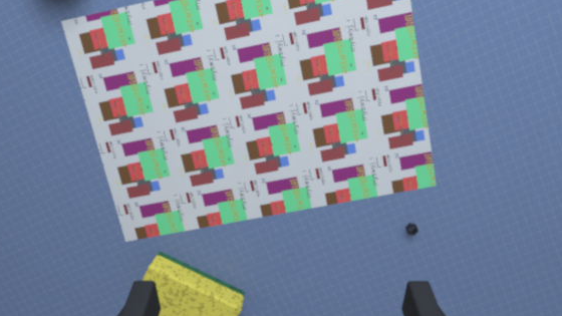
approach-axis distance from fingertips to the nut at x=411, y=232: 188mm.
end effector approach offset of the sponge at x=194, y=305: 149mm.
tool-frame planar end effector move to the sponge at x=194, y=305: 77mm to the left, 199mm down.
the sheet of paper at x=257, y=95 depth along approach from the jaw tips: 234mm.
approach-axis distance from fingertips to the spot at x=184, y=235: 194mm.
